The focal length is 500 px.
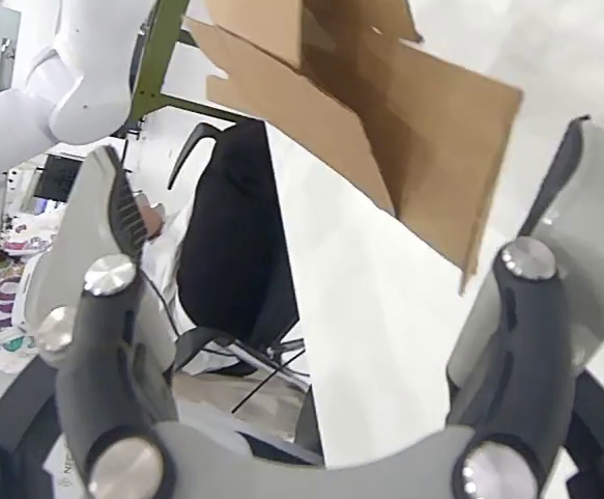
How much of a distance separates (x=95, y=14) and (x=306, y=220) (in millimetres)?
310

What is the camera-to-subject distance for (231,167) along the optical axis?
828 millimetres

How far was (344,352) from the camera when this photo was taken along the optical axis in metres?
0.476

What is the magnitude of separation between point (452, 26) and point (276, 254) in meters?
0.593

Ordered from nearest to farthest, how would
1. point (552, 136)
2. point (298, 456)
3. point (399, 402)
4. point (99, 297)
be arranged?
point (99, 297), point (552, 136), point (399, 402), point (298, 456)

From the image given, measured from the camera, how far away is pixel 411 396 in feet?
1.227

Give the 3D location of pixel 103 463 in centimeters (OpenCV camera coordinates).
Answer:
(-2.4, 2.5, 6.7)

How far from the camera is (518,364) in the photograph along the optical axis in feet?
0.248

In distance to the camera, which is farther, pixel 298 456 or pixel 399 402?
pixel 298 456

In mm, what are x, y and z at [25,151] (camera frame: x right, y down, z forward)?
(-320, -111, 567)

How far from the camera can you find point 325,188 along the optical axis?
0.543m

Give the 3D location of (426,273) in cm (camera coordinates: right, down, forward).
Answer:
(8.9, 1.6, 36.7)

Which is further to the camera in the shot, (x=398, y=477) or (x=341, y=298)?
(x=341, y=298)

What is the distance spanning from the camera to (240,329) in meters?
0.979

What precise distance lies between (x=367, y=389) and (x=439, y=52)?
0.281 m

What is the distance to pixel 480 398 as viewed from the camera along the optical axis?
0.249 feet

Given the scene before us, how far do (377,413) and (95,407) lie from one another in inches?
14.42

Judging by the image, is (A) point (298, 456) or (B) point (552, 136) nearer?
(B) point (552, 136)

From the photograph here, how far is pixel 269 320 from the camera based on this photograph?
965 millimetres

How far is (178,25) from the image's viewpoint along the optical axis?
94.5 centimetres

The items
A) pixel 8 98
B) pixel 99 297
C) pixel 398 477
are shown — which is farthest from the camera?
pixel 8 98

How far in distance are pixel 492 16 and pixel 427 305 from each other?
0.210 metres
